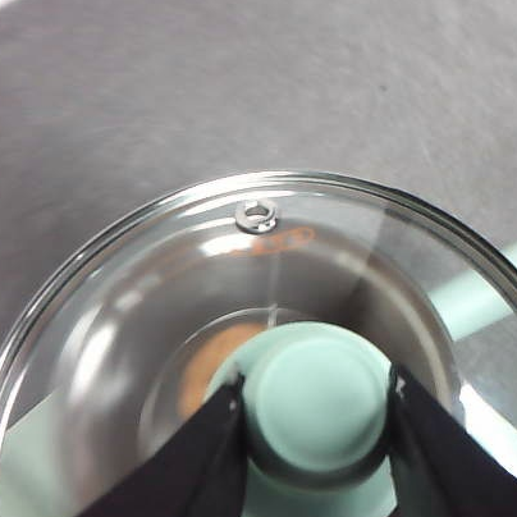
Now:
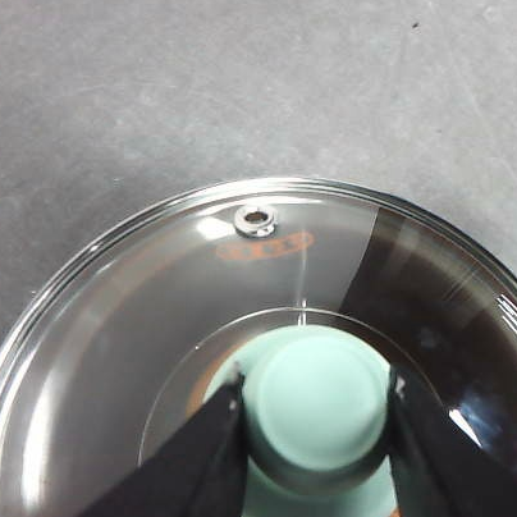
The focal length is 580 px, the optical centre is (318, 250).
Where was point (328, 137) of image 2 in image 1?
hidden
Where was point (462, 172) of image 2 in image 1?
hidden
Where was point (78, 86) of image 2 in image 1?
[103, 125]
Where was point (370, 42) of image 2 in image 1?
[345, 100]
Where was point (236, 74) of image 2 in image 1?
[232, 121]
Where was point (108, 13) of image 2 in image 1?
[130, 66]
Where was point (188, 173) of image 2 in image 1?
hidden
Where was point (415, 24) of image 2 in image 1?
[383, 87]
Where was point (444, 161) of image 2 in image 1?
hidden
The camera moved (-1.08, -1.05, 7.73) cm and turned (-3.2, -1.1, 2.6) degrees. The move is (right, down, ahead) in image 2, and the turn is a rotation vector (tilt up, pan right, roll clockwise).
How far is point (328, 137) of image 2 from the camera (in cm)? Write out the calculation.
Match in image 1: hidden, so can't triangulate
Depth ≈ 36.4 cm
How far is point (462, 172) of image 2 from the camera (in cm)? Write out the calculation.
Match in image 1: hidden, so can't triangulate
Depth ≈ 36.2 cm
